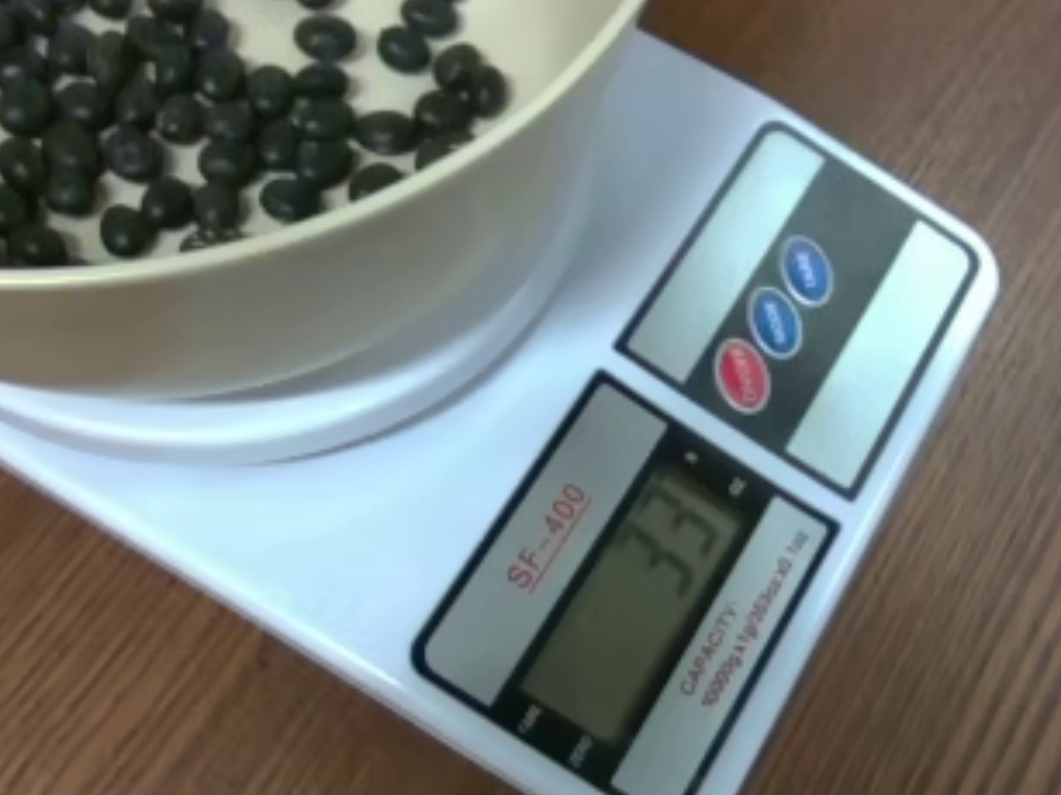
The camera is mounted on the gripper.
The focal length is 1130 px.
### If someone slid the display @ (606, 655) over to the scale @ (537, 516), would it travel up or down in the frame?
Up.

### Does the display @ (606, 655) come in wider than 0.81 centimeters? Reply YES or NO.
YES.

